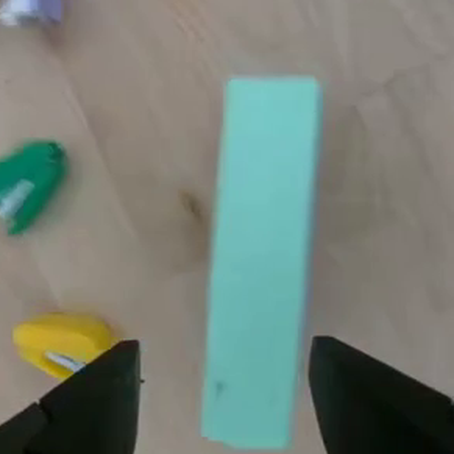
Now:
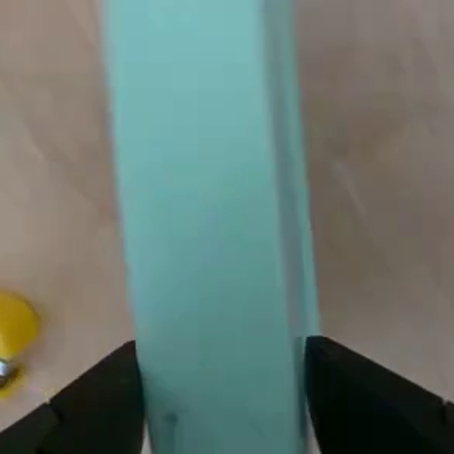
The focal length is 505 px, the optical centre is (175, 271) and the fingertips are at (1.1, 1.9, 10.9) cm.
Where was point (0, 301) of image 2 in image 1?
[91, 322]
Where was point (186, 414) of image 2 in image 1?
[227, 384]
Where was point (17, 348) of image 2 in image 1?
[96, 355]
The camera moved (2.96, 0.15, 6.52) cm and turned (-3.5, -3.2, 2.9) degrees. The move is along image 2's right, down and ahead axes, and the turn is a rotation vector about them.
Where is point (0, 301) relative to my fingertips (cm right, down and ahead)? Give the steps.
In image 1: (91, 322)
Lens distortion: small
Corrected for the turn = (91, 322) rotated by (3.5, 3.2, -2.9) degrees = (122, 294)
Disparity in x = 122 − 0 = 122 px
Pixels from centre = 122 − 175 = -53 px
Depth = (focal length × move right − pixels from centre × move ahead) ÷ disparity = (505 × 2.96 − (-53) × 6.52) ÷ 122 = (1494.8 − (-345.56)) ÷ 122 = 1840.36 ÷ 122 = 15.1 cm
Right of the camera = (x − centre x) × depth ÷ focal length = (0 − 175) × 15.1 ÷ 505 = -5.2 cm
Down from the camera = (y − centre y) × depth ÷ focal length = (301 − 271) × 15.1 ÷ 505 = 0.9 cm
From the fingertips = (right, down, depth) − fingertips = (-5.2, 0.9, 15.1) − (1.1, 1.9, 10.9) = (-6.3, -1.0, 4.2) cm
Would the fingertips close on that exact spot? no
